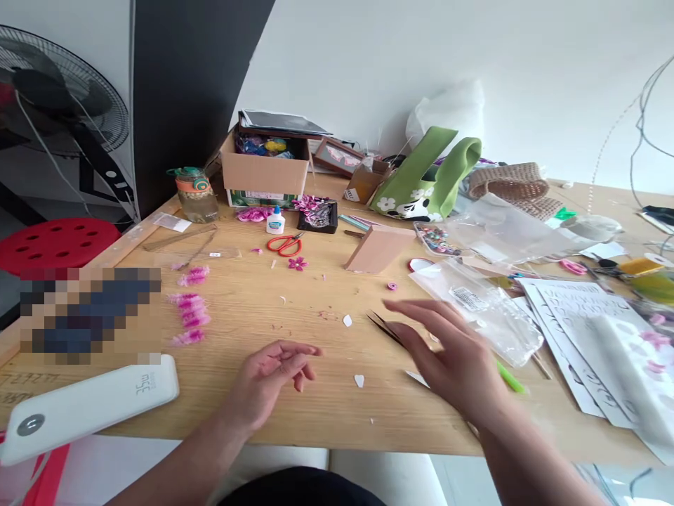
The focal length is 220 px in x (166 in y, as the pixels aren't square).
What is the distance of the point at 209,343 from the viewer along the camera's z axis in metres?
0.31

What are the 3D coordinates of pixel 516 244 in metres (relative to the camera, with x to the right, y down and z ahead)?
(0.479, -0.031, 0.690)

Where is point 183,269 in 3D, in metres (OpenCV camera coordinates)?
(-0.298, 0.042, 0.384)

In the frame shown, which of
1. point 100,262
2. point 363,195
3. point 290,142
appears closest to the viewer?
point 100,262

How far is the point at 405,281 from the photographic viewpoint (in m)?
0.50

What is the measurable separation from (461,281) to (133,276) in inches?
25.41

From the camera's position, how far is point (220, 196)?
0.57m

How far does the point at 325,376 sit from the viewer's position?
1.042 ft

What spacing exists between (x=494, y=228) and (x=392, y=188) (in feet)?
1.14

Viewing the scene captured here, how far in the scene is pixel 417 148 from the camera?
491mm

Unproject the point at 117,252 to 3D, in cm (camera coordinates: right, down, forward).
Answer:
(-42.5, -0.2, 36.1)

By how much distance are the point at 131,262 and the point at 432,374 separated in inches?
19.97

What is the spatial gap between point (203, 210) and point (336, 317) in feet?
1.39

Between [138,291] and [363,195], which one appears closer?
[138,291]

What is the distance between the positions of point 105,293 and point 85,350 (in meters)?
0.11

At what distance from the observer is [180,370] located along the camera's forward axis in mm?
270

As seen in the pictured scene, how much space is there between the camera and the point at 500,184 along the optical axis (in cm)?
82.9

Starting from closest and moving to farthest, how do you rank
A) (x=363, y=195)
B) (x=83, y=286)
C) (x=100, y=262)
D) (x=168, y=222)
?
(x=83, y=286) → (x=100, y=262) → (x=168, y=222) → (x=363, y=195)

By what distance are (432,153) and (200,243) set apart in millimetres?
546

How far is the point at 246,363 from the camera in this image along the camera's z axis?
24.9 cm

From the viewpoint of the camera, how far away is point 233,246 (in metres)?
0.46
